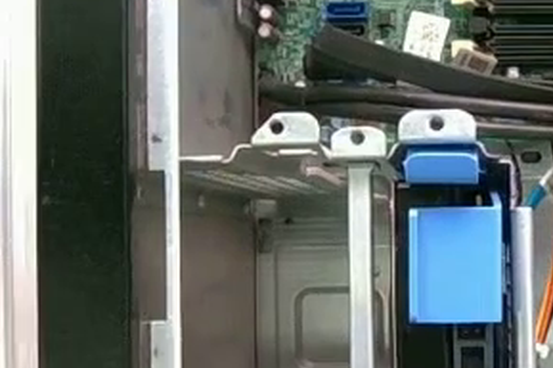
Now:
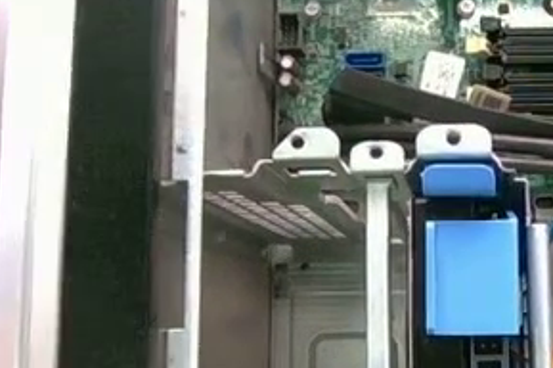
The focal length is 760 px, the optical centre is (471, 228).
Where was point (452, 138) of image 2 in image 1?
[435, 124]
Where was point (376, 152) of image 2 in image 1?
[357, 137]
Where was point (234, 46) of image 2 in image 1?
[209, 0]
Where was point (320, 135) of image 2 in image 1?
[300, 119]
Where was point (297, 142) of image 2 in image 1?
[276, 127]
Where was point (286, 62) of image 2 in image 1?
[264, 12]
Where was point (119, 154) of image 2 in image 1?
[92, 146]
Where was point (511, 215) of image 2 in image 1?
[496, 199]
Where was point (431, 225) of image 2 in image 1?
[414, 212]
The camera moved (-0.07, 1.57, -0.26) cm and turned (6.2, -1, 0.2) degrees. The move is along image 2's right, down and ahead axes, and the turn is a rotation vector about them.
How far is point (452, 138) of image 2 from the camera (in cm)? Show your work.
Match in image 1: (435, 124)
Lens distortion: small
With the camera's turn undone = (435, 124) rotated by (-6.2, 1, -0.2) degrees = (448, 207)
Shift in y = 207 - 138 = 69 px
Pixels from centre = 207 - 228 = -21 px
Depth = (focal length · move down - pixels from centre · move ahead) / shift = (760 · 1.57 - (-21) · (-0.26)) / 69 = (1193.2 - 5.46) / 69 = 1187.74 / 69 = 17.2 cm
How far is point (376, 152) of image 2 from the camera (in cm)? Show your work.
Match in image 1: (357, 137)
Lens distortion: small
With the camera's turn undone = (357, 137) rotated by (-6.2, 1, -0.2) degrees = (371, 220)
Shift in y = 220 - 152 = 68 px
Pixels from centre = 220 - 228 = -8 px
Depth = (focal length · move down - pixels from centre · move ahead) / shift = (760 · 1.57 - (-8) · (-0.26)) / 68 = (1193.2 - 2.08) / 68 = 1191.12 / 68 = 17.5 cm
